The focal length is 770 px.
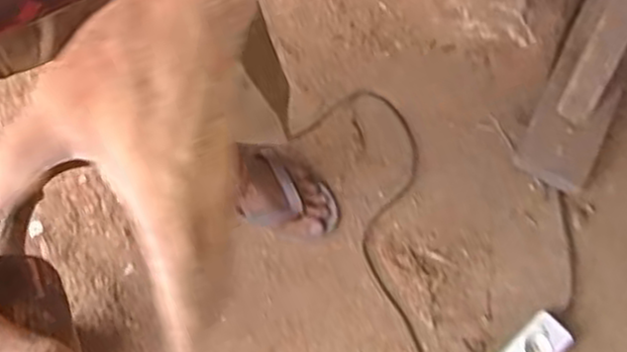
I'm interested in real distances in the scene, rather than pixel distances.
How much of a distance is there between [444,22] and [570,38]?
0.21 meters

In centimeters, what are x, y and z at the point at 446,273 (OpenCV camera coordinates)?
(20.2, 14.9, 118.0)

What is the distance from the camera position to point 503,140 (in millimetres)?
1273

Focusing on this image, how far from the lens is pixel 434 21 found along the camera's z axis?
1.35 meters

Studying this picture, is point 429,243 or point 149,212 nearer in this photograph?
point 149,212

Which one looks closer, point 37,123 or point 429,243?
point 37,123

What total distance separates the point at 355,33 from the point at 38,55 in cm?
85.6

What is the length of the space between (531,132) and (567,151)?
6.4cm

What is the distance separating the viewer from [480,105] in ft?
4.28

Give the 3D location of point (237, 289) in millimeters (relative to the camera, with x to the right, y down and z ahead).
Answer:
(-117, 174, 1168)

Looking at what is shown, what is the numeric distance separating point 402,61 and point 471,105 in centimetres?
13.7

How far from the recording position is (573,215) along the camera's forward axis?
4.016 ft

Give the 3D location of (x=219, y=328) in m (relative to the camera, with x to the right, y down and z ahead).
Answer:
(-0.143, 0.232, 1.151)

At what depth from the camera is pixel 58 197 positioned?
45.70 inches

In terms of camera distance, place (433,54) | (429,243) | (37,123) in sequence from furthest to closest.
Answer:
(433,54)
(429,243)
(37,123)

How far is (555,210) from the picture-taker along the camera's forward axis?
48.45 inches

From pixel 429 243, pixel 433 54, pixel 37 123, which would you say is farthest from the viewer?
pixel 433 54

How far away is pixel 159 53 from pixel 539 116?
1.04 m

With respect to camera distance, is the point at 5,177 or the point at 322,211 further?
the point at 322,211

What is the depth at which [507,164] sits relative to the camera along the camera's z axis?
1262 mm

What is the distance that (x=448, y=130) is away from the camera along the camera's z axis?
1280 mm

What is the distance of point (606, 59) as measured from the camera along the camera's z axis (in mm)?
1211

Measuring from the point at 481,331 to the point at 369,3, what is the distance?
58.7cm
